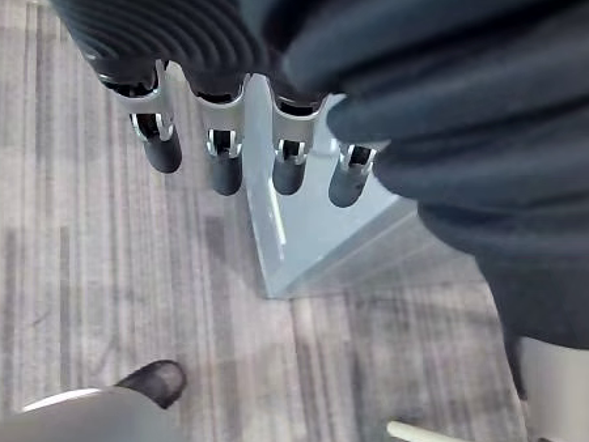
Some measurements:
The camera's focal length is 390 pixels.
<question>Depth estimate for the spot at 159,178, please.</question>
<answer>Approx. 26.3 inches.</answer>
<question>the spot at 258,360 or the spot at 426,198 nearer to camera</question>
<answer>The spot at 426,198.</answer>
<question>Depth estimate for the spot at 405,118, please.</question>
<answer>Approx. 2.1 inches.</answer>
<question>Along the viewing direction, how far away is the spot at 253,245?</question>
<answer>Approx. 26.4 inches.</answer>
